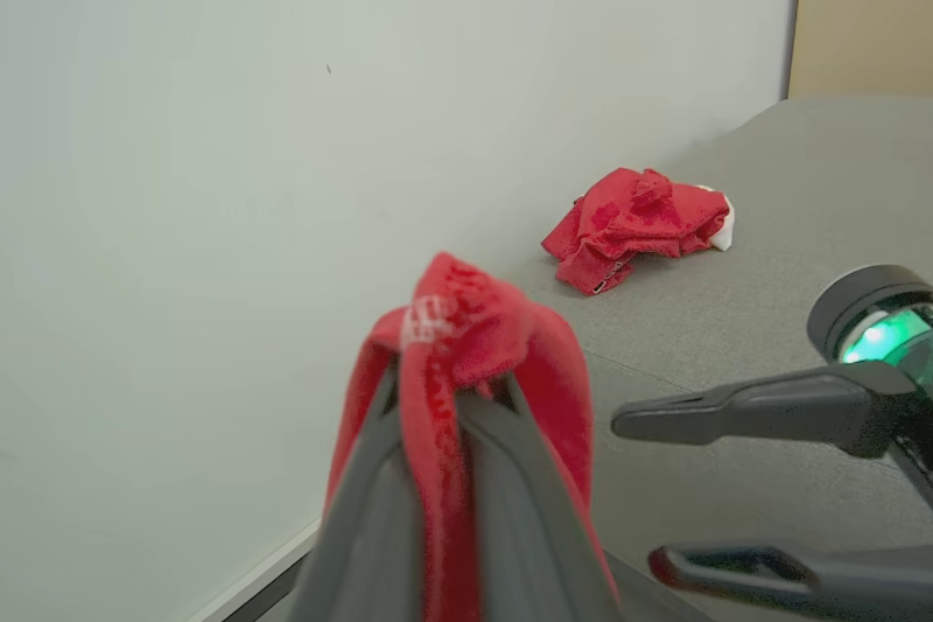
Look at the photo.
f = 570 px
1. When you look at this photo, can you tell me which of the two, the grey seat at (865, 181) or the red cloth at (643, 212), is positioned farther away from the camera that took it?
The grey seat.
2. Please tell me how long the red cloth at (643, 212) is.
18.2 centimeters.
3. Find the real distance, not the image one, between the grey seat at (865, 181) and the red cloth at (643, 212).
34.5 centimeters.
